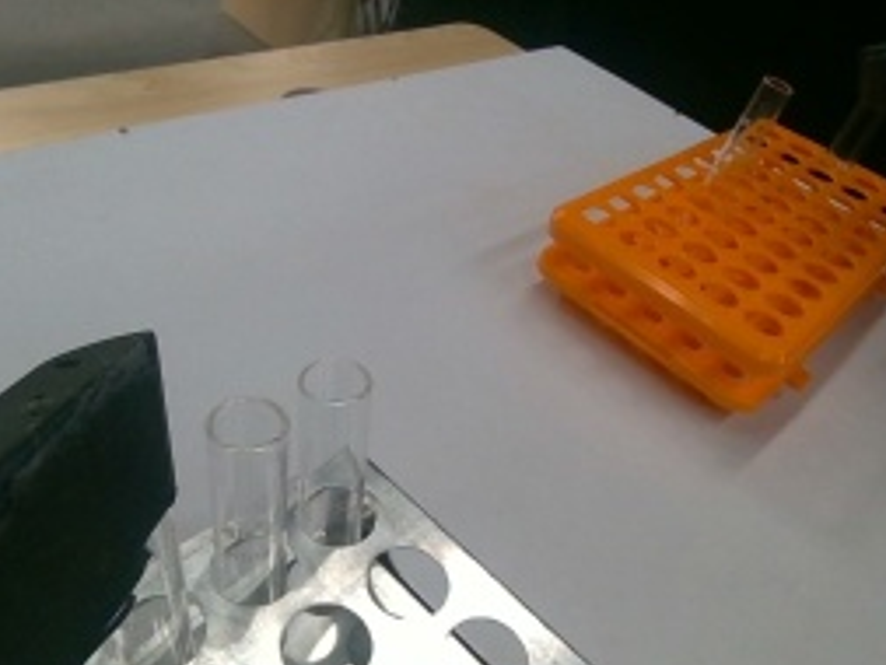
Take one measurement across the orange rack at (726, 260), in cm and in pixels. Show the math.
Physical size ≈ 12.7 cm
Edges: (634, 171), (843, 319)
Size in pixels = √((843 − 634)² + (319 − 171)²) = 256 px
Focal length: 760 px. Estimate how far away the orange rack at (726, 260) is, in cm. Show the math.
Depth = focal length × physical size ÷ size in pixels = 760 × 12.7 ÷ 256 = 37.7 cm
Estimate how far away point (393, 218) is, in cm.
40.8
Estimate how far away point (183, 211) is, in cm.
37.3
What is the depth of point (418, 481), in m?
0.284
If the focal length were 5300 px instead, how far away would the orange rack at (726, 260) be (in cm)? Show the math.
Depth = focal length × physical size ÷ size in pixels = 5300 × 12.7 ÷ 256 = 262.9 cm
